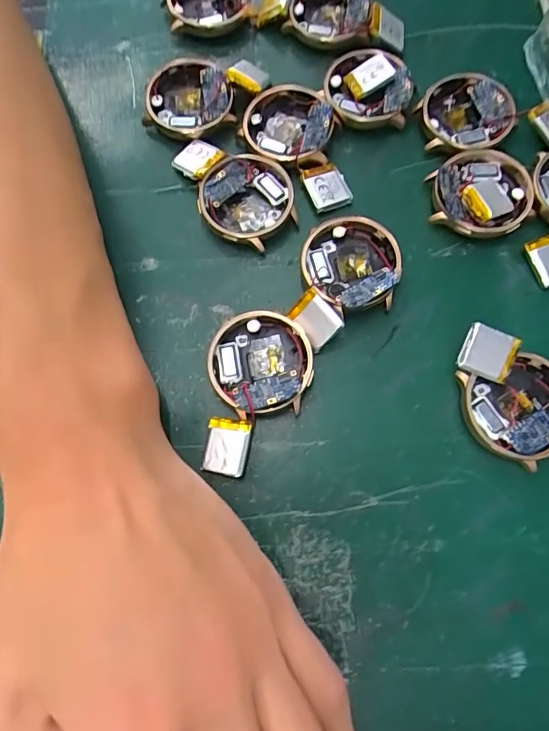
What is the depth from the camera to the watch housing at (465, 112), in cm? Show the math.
Edges: (415, 110), (516, 110)
Actual size across the view ~ 5.1 cm
Apparent size = 516 - 415 = 101 px
Focal length ~ 460 px
Distance = focal length * actual size / apparent size = 460 * 5.1 / 101 = 23.2 cm
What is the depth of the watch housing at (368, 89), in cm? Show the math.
Edges: (323, 89), (414, 89)
Actual size across the view ~ 4.6 cm
Apparent size = 414 - 323 = 91 px
Distance = focal length * actual size / apparent size = 460 * 4.6 / 91 = 23.3 cm
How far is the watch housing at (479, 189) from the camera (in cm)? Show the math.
Edges: (424, 181), (532, 181)
Actual size across the view ~ 5.1 cm
Apparent size = 532 - 424 = 108 px
Distance = focal length * actual size / apparent size = 460 * 5.1 / 108 = 21.7 cm
